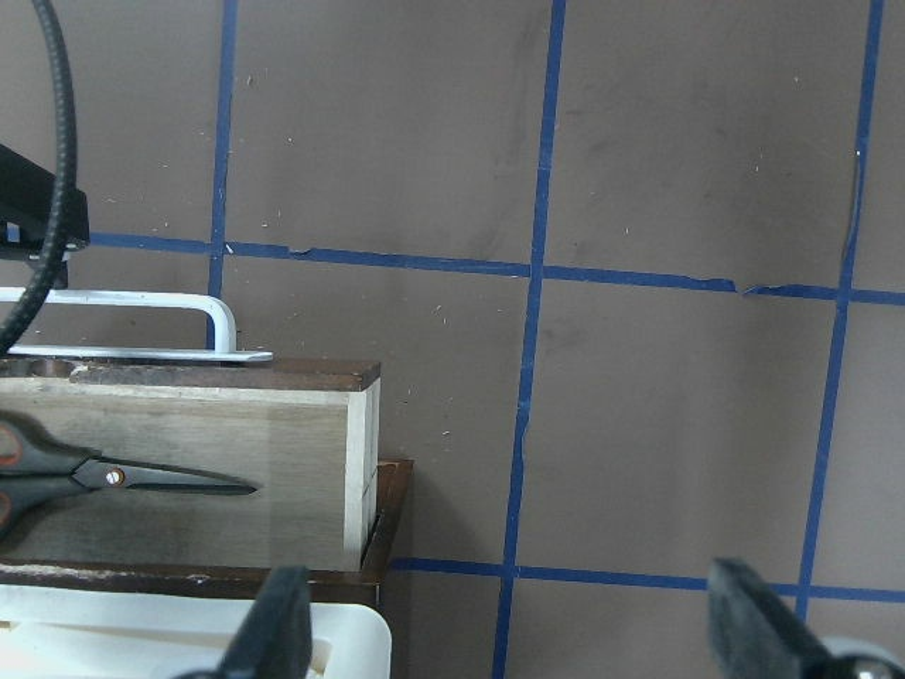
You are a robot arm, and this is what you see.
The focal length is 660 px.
Query: The handle seen at column 23, row 494 is on the left or the right of the end effector?
Result: left
